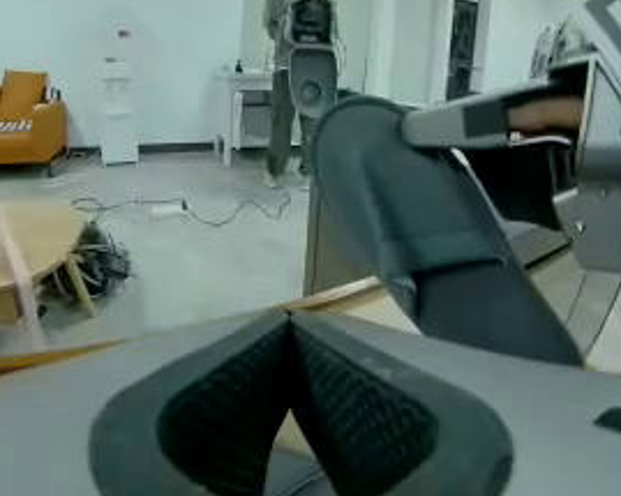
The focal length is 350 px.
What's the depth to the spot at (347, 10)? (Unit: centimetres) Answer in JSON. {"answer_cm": 309.1}
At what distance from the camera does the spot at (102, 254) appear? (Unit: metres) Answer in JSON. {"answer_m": 1.229}
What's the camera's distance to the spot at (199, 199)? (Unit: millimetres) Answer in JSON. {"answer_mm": 2186}
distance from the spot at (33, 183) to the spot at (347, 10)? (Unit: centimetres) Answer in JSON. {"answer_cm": 337.7}
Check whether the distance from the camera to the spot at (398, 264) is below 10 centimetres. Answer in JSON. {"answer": false}
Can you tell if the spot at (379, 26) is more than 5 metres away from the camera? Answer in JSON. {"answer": false}
